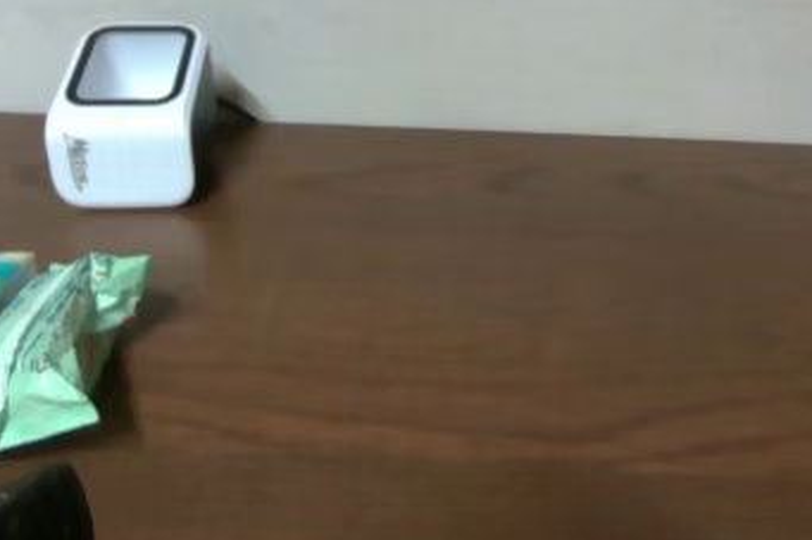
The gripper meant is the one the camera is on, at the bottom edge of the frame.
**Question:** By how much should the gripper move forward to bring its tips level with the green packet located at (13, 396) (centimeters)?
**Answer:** 17.3 cm

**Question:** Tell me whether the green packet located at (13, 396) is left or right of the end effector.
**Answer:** Left

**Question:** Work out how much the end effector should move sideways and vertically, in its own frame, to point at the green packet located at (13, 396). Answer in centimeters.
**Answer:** 17.8 cm to the left, 10.5 cm down

